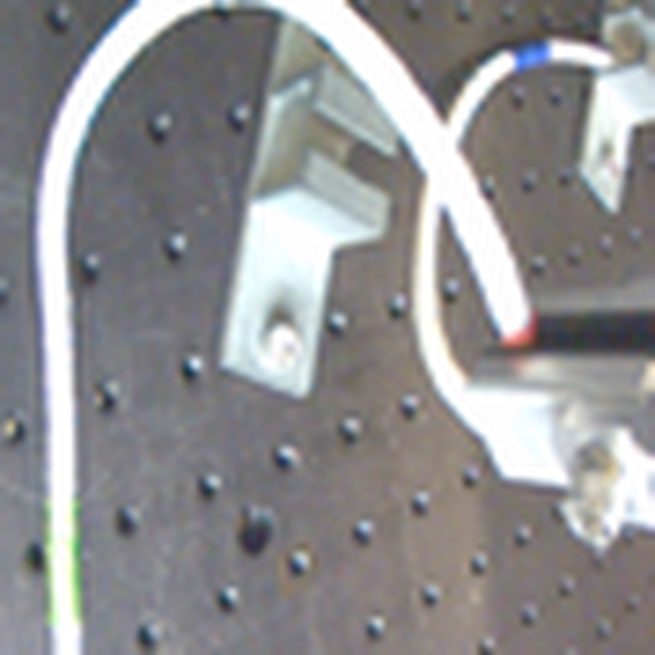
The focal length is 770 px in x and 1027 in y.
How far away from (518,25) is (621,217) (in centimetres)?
8.6

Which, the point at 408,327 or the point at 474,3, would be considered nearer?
the point at 408,327

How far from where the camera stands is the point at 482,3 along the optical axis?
0.28 m

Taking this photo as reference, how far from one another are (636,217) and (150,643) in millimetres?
256

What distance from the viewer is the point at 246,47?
215 mm

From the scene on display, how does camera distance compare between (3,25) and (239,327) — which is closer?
(3,25)

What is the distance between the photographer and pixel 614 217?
1.061ft

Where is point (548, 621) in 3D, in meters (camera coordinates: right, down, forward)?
(0.088, 0.088, 0.290)

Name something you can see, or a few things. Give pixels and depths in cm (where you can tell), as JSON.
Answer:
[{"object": "clip", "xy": [298, 217], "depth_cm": 21.3}, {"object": "cable", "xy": [69, 128]}]

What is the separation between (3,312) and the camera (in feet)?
0.57

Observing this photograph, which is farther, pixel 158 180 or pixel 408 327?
pixel 408 327

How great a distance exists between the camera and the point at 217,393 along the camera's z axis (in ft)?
0.68

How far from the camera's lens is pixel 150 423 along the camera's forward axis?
196 millimetres

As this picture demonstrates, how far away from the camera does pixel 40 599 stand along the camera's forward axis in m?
0.18

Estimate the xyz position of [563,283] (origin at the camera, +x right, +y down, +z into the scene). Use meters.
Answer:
(0.094, -0.014, 0.300)

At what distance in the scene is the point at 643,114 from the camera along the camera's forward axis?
1.053 feet

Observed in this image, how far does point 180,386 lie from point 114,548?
0.04 metres

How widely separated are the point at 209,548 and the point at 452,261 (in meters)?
0.11
